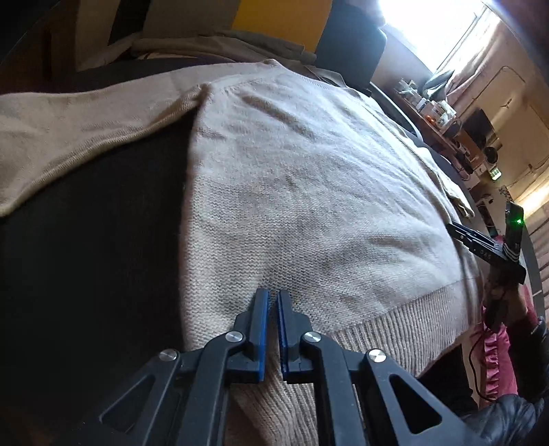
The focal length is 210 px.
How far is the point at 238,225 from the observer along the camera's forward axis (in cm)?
13.3

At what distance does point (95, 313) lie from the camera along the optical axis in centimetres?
9.0

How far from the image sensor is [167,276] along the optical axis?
11.8 centimetres

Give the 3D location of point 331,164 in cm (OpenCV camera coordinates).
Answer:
(6.1, -7.3, 19.4)

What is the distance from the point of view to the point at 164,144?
162mm

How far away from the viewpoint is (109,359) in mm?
81

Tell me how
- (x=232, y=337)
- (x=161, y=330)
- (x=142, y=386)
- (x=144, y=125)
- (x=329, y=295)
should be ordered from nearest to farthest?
(x=142, y=386) < (x=232, y=337) < (x=161, y=330) < (x=329, y=295) < (x=144, y=125)

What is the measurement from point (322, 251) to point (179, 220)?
101mm

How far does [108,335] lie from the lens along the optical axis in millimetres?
88

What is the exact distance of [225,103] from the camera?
19.2 centimetres

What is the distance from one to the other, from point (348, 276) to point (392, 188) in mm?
150

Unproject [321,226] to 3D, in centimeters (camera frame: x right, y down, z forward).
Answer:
(3.8, -0.9, 15.2)

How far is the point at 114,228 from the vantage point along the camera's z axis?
0.381 ft

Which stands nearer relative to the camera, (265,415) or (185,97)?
(265,415)

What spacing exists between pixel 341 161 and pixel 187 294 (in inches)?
7.48

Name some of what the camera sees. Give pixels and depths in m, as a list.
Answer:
- sweater [309,192]: 0.165 m

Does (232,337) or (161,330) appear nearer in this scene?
(232,337)

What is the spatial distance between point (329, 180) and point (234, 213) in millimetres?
96
